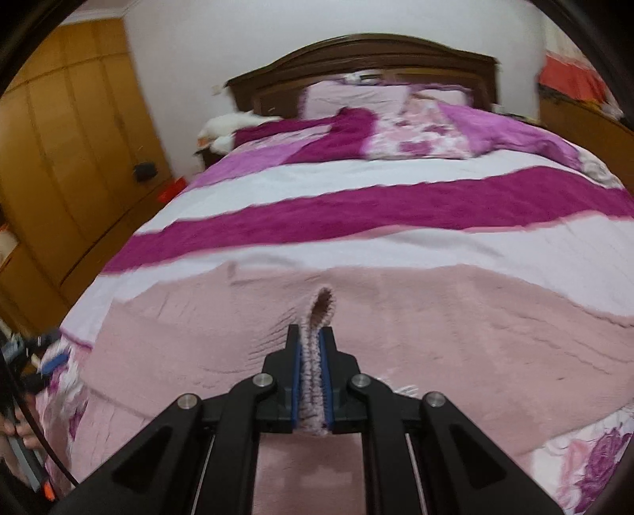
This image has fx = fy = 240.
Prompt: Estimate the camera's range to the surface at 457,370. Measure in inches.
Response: 6.2 in

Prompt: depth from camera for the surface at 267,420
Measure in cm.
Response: 6.3 cm

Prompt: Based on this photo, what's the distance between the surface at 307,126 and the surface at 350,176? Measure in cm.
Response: 106.4 cm

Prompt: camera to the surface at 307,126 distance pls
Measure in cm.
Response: 130.8 cm

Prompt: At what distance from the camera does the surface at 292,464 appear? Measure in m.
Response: 0.137 m

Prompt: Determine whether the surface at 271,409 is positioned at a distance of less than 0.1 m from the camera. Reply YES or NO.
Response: YES

